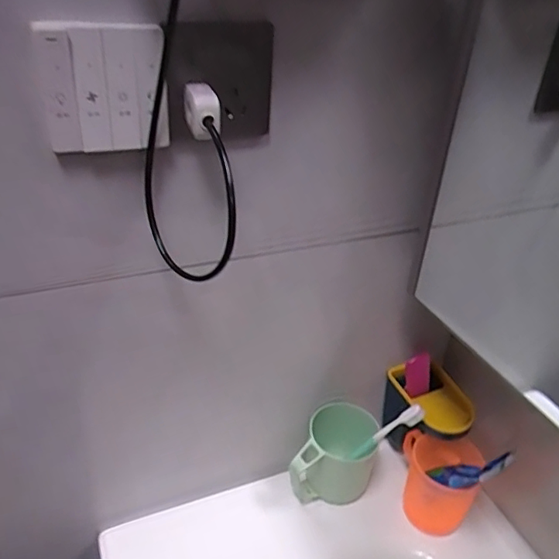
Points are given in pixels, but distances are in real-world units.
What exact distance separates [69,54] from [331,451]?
0.507 meters

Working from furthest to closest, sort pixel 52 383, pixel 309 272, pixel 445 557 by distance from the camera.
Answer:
1. pixel 445 557
2. pixel 309 272
3. pixel 52 383

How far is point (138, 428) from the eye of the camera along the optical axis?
0.599m

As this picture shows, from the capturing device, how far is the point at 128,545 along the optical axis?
62.4 centimetres

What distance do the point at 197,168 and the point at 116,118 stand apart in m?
0.081

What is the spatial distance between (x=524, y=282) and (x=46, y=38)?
649 mm

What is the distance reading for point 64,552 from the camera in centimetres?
61.9

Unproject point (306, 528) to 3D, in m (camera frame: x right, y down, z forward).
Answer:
(0.033, 0.303, 0.663)

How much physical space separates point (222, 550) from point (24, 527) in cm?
22.2

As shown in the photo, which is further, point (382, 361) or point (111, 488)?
point (382, 361)

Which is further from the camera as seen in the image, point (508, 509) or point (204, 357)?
point (508, 509)

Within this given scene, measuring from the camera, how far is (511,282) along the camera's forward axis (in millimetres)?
728

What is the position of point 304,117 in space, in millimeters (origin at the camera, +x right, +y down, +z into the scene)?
(23, -146, 489)

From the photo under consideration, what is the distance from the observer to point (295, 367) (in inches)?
26.22

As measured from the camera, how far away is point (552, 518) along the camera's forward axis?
2.066ft

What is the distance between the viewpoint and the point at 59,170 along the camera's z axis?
0.409 m

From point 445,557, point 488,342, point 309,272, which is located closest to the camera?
point 309,272

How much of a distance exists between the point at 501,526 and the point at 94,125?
629 millimetres

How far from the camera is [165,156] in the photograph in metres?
0.425

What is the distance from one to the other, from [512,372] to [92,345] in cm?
66.9

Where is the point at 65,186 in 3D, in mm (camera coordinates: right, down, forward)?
(-170, -73, 431)

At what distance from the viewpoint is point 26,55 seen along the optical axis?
1.063 feet

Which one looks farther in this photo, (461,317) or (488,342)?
(488,342)
